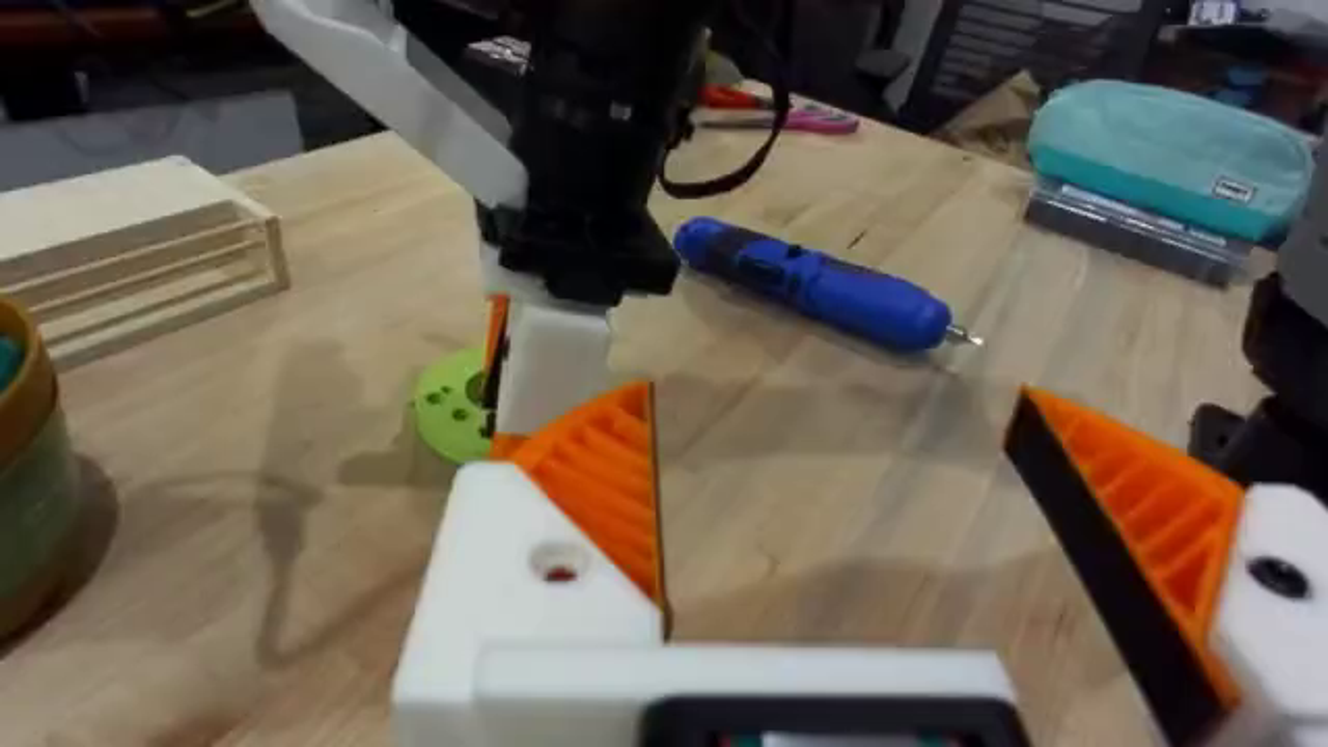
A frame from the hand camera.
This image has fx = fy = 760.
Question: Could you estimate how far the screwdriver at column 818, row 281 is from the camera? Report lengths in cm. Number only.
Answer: 52.3

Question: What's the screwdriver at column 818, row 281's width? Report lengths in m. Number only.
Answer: 0.046

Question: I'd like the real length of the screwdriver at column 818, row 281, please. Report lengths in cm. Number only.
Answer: 20.6

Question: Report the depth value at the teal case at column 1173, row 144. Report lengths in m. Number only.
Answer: 0.719

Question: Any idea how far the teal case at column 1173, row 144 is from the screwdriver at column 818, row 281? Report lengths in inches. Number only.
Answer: 17.9

